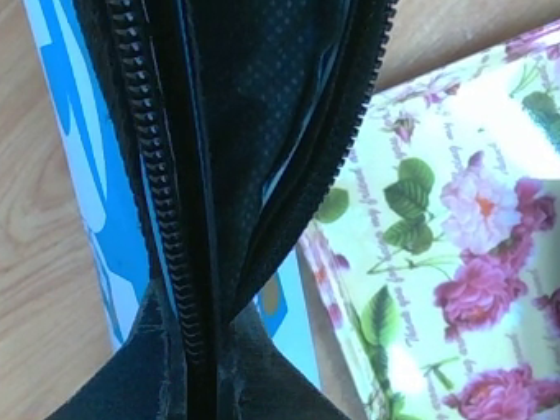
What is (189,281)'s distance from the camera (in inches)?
4.14

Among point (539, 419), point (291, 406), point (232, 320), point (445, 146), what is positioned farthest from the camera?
point (539, 419)

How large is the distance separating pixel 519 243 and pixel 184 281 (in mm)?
207

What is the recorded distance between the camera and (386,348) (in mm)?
289

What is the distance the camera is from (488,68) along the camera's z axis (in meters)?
0.266

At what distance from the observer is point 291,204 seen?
11.6cm

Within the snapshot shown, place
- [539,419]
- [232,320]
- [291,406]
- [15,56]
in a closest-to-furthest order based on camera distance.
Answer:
[291,406] < [232,320] < [15,56] < [539,419]

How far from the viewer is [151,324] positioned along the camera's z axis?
113 millimetres

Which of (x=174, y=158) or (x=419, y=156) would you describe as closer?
(x=174, y=158)

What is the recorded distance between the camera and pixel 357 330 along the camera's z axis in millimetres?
285

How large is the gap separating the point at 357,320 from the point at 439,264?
0.126 feet

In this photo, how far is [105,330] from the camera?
0.280 m

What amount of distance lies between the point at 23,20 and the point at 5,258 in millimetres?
91

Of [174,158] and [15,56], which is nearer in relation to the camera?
[174,158]

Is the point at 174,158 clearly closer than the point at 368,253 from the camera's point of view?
Yes

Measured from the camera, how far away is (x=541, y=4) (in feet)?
0.874

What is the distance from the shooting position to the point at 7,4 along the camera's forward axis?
0.247m

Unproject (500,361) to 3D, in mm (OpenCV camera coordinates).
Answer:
(88, 61, 295)

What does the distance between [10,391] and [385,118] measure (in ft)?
0.606

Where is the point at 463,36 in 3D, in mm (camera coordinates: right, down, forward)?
(66, -63, 266)

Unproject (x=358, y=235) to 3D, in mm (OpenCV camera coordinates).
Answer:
(29, 10, 277)

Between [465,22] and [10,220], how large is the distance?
0.185 metres

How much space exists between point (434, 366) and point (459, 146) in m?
0.089
